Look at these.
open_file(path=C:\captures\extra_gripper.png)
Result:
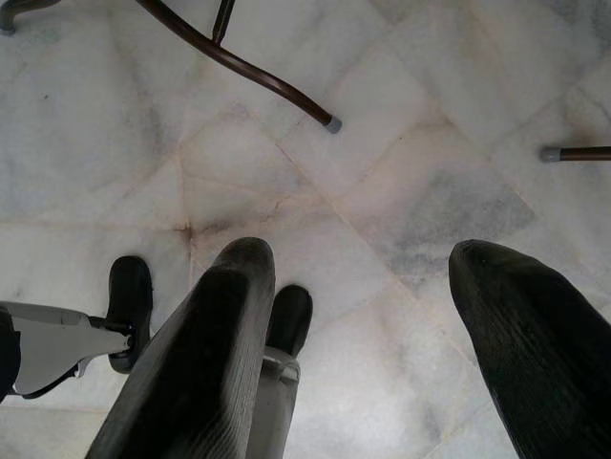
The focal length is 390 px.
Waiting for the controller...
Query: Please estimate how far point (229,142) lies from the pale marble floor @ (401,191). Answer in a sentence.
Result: Point (229,142) and the pale marble floor @ (401,191) are 31.6 centimetres apart.
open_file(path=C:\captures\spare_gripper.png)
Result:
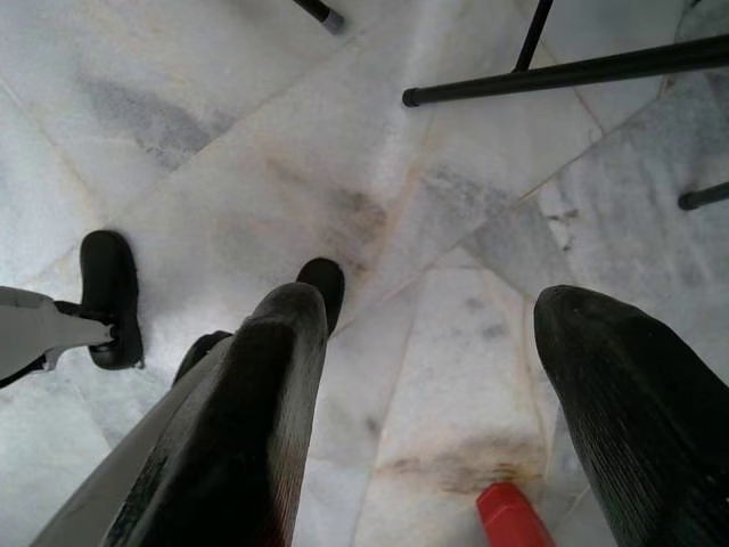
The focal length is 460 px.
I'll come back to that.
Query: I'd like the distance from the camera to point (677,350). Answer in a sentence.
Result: The camera is separated from point (677,350) by 6.7 centimetres.
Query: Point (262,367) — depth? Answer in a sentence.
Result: Point (262,367) appears at a camera distance of 6.5 centimetres.
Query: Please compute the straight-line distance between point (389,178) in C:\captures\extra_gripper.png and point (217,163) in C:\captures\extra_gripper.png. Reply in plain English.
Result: Straight-line distance, point (389,178) in C:\captures\extra_gripper.png to point (217,163) in C:\captures\extra_gripper.png: 30.7 centimetres.
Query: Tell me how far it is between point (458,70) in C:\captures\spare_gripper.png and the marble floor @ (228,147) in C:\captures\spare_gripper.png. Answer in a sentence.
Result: Taking depth into account, point (458,70) in C:\captures\spare_gripper.png and the marble floor @ (228,147) in C:\captures\spare_gripper.png are 33.9 centimetres apart.
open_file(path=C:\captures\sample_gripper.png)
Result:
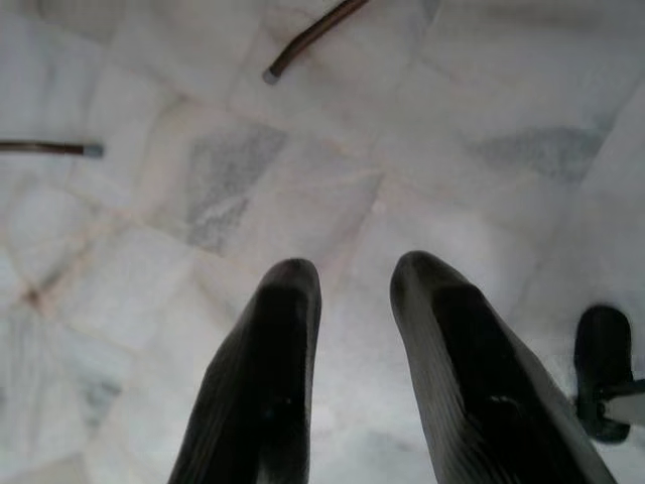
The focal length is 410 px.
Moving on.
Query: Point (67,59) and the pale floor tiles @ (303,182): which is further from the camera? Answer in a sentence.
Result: Between point (67,59) and the pale floor tiles @ (303,182), the greater distance from the camera belongs to point (67,59).
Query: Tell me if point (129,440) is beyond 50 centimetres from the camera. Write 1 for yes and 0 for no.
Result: 1
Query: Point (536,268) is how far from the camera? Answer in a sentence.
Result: Point (536,268) has a depth from the camera of 62.6 centimetres.
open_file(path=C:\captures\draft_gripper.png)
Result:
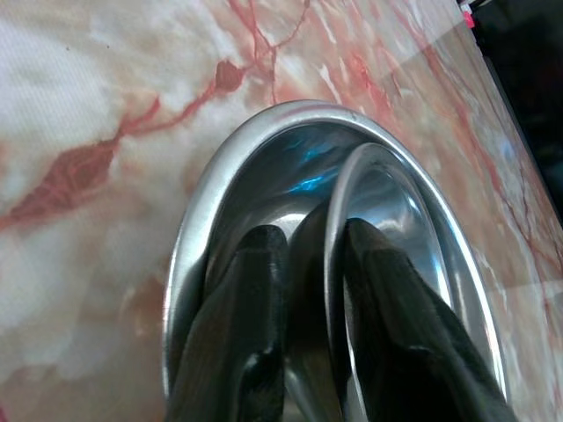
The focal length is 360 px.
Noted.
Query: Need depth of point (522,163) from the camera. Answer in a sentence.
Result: Along the camera's viewing axis, point (522,163) is 64.1 centimetres out.
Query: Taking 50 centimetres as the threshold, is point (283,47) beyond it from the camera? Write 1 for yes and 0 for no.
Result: 0
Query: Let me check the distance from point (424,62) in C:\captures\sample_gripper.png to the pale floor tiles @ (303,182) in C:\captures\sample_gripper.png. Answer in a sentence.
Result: The distance of point (424,62) in C:\captures\sample_gripper.png from the pale floor tiles @ (303,182) in C:\captures\sample_gripper.png is about 28.9 centimetres.
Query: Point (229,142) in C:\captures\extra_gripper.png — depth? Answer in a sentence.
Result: Point (229,142) in C:\captures\extra_gripper.png has a depth from the camera of 68.6 centimetres.
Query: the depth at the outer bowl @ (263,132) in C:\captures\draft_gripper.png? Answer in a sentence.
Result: The range from the camera to the outer bowl @ (263,132) in C:\captures\draft_gripper.png is 11.7 centimetres.
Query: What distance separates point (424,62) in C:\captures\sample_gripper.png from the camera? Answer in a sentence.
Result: The z-distance from the camera to point (424,62) in C:\captures\sample_gripper.png is 68.3 centimetres.
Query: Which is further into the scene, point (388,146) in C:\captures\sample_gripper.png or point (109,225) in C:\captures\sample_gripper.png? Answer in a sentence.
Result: Of the pair point (388,146) in C:\captures\sample_gripper.png and point (109,225) in C:\captures\sample_gripper.png, the one farther out is point (109,225) in C:\captures\sample_gripper.png.
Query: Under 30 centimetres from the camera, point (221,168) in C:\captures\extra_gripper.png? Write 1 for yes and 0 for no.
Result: 0
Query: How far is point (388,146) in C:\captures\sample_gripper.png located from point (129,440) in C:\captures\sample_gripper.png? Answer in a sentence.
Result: The distance from point (388,146) in C:\captures\sample_gripper.png to point (129,440) in C:\captures\sample_gripper.png is 72.7 centimetres.
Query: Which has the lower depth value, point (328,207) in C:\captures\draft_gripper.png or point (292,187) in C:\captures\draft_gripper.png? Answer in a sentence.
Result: From the camera's viewpoint, the closer of point (328,207) in C:\captures\draft_gripper.png and point (292,187) in C:\captures\draft_gripper.png is point (328,207) in C:\captures\draft_gripper.png.
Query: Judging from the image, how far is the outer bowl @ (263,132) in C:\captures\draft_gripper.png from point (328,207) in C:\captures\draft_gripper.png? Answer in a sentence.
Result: distance from the outer bowl @ (263,132) in C:\captures\draft_gripper.png to point (328,207) in C:\captures\draft_gripper.png is roughly 3.7 centimetres
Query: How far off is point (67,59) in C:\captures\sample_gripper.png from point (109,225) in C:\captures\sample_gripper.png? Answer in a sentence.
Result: The distance separating point (109,225) in C:\captures\sample_gripper.png and point (67,59) in C:\captures\sample_gripper.png is roughly 36.6 centimetres.
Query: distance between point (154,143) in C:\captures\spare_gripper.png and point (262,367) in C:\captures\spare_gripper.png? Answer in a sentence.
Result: Taking depth into account, point (154,143) in C:\captures\spare_gripper.png and point (262,367) in C:\captures\spare_gripper.png are 66.4 centimetres apart.
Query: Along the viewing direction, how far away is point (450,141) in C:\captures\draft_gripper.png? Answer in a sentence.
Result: Point (450,141) in C:\captures\draft_gripper.png lies at roughly 37.7 centimetres from the camera.
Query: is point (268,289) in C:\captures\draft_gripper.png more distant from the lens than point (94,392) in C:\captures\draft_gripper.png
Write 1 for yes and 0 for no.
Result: 0
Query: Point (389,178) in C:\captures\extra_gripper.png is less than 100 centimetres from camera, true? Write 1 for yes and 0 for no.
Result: 1
